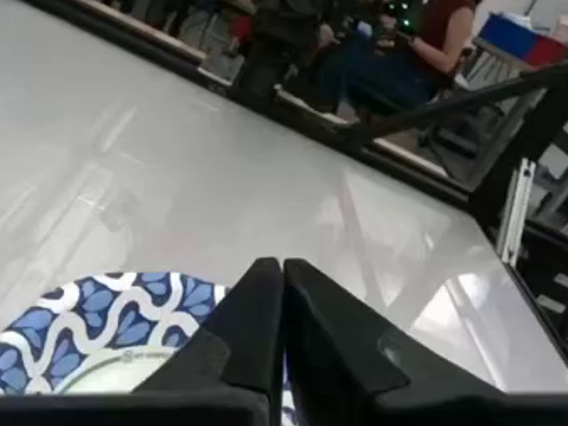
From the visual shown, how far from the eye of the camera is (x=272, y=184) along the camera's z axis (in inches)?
22.66

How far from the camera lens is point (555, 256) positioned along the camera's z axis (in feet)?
2.829

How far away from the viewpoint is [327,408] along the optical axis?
0.075 meters

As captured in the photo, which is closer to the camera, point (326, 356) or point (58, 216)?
point (326, 356)

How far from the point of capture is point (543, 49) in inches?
139.06

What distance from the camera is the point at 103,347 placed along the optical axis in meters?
0.247

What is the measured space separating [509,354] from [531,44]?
3.547m

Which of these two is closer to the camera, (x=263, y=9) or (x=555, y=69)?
(x=263, y=9)

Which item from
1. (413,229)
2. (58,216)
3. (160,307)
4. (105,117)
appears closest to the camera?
(160,307)

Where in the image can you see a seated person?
[428,24]

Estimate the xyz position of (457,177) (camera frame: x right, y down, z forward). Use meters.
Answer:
(0.274, -0.058, 0.901)

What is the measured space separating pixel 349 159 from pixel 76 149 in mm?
449

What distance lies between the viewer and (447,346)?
1.510ft

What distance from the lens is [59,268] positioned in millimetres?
303

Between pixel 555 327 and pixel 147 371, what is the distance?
19.59 inches

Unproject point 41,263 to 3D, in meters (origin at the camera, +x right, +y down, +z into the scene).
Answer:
(-0.138, 0.029, 0.299)

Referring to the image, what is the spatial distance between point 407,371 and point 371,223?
1.837 feet

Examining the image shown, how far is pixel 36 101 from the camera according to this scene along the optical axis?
0.473 m
